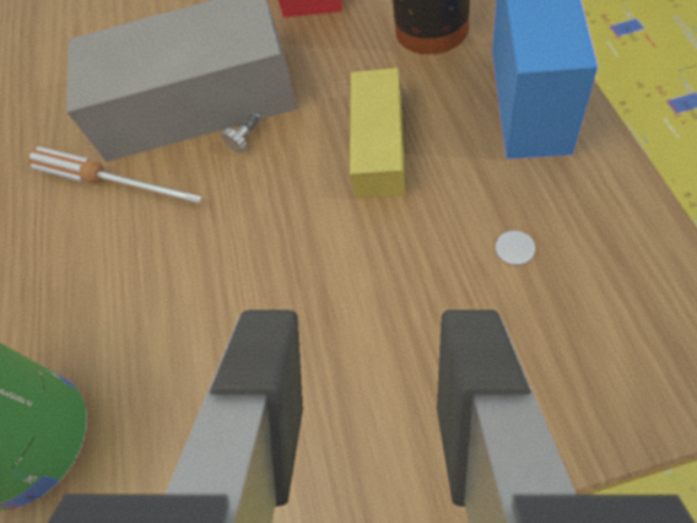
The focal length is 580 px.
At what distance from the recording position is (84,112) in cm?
38.5

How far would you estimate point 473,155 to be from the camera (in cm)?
38.2

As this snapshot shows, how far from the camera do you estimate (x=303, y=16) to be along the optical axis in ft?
1.559

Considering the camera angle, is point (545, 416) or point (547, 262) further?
point (547, 262)

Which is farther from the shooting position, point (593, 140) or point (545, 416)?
point (593, 140)

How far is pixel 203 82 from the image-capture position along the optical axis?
0.386 m

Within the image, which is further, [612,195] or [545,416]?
[612,195]

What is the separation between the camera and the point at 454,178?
37.6 centimetres

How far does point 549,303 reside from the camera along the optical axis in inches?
12.80

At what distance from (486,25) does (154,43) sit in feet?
0.805

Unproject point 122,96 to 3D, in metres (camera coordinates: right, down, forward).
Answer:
(-0.147, -0.108, 0.381)

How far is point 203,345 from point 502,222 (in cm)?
19.4

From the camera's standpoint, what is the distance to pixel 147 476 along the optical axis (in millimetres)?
313

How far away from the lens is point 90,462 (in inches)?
12.65

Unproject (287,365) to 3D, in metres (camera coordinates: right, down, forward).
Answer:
(-0.010, 0.017, 0.097)

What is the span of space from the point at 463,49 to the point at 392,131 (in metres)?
0.116

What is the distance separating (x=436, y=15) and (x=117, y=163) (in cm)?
25.2
